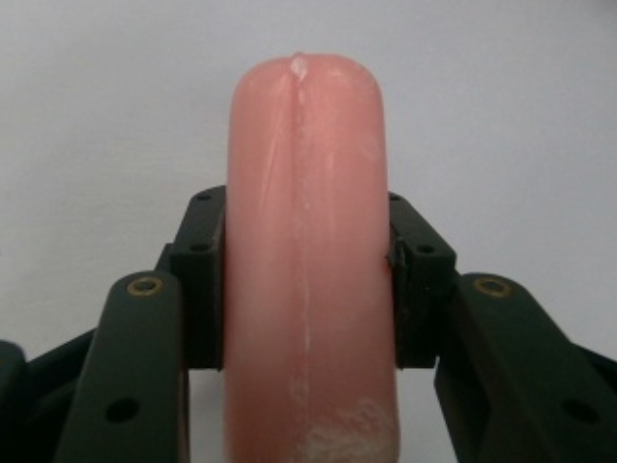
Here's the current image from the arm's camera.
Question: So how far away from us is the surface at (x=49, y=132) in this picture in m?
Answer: 0.144 metres

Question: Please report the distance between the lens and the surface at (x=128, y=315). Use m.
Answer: 0.066 metres

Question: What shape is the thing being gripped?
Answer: It is long with a rounded end, like a sausage.

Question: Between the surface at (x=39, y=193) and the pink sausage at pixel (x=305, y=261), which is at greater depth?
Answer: the surface at (x=39, y=193)

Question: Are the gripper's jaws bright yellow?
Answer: No, they're black.

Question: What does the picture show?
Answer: A black two-jawed gripper holds a smooth pink object with a rounded end and a seam along it, against a plain pale grey background.

